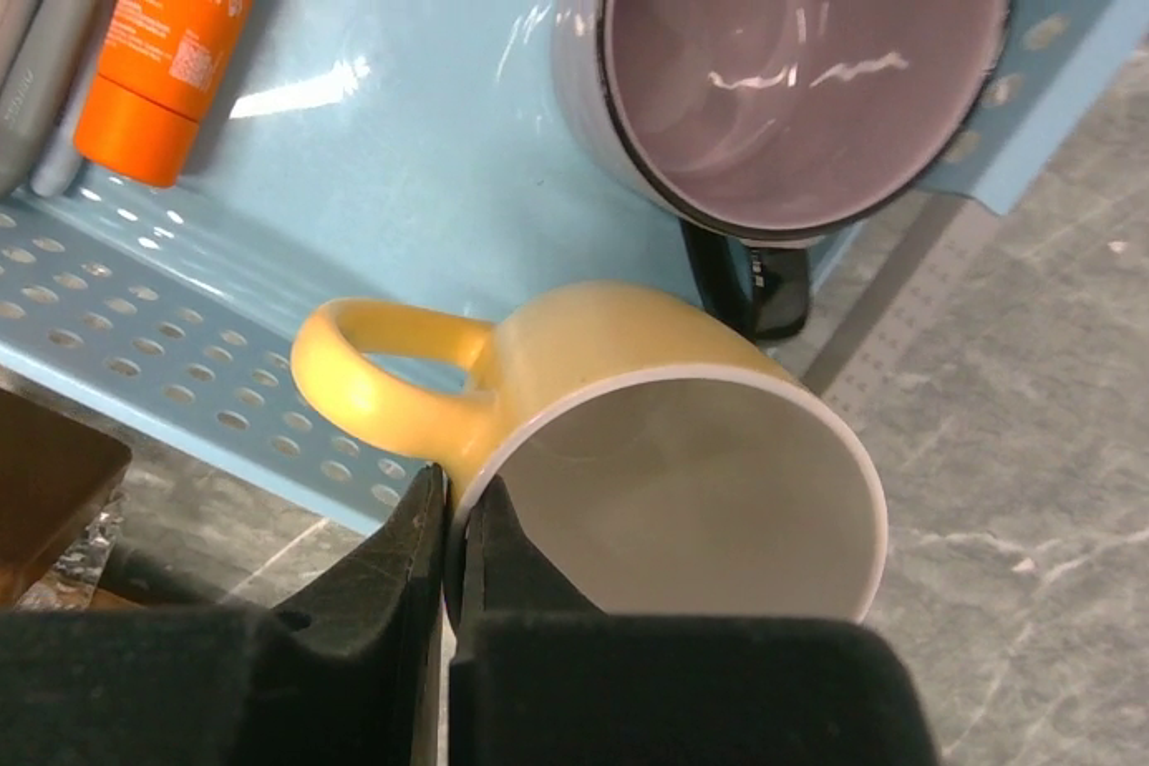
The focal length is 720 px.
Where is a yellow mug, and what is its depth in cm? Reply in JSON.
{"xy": [690, 476], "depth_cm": 18.1}
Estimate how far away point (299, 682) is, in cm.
4.1
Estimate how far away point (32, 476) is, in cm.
20.4
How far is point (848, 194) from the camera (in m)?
0.163
